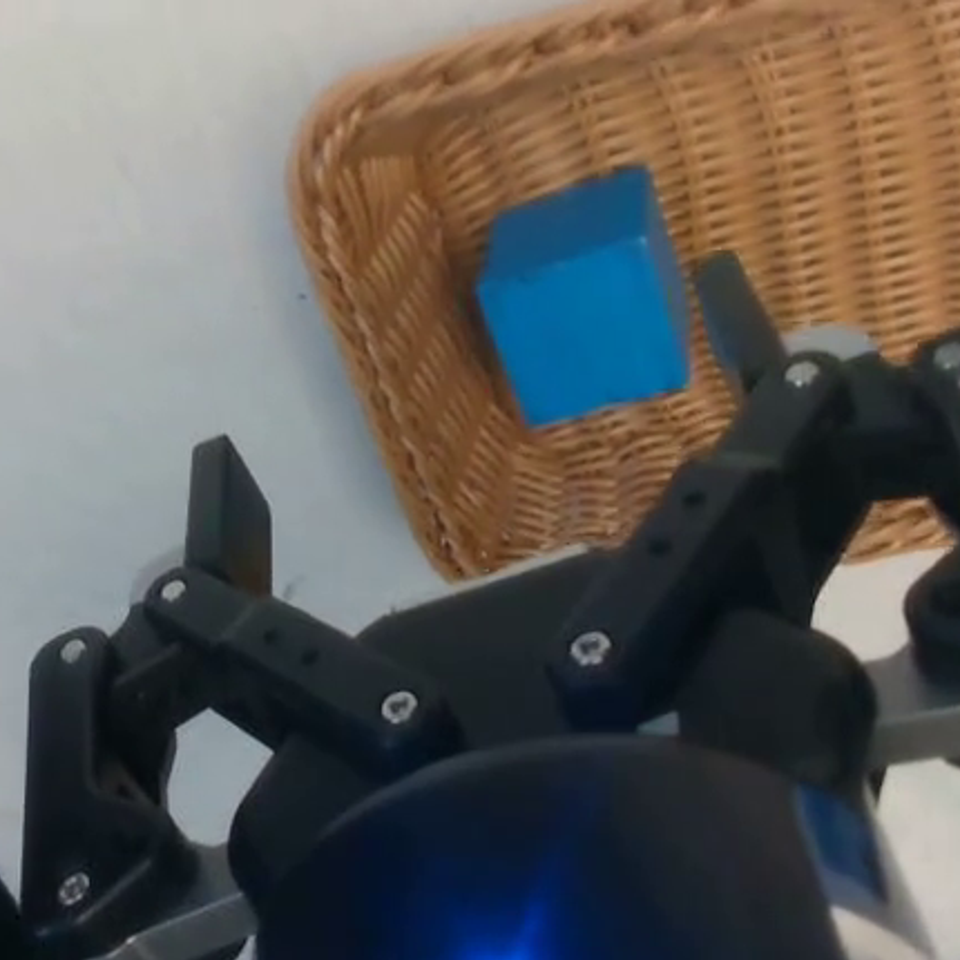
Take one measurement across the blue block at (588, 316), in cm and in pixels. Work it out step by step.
Real size ~ 6.7 cm
Opposite edges: (551, 196), (616, 403)
Size in pixels = sqrt((616 - 551)**2 + (403 - 196)**2) = 217 px
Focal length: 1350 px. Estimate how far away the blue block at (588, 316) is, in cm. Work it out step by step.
Distance = focal length * real size / size in pixels = 1350 * 6.7 / 217 = 41.7 cm
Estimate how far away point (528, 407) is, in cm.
41.4
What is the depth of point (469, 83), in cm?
35.8
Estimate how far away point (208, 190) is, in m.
0.458
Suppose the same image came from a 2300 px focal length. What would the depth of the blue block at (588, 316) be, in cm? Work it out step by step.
Distance = focal length * real size / size in pixels = 2300 * 6.7 / 217 = 71.0 cm
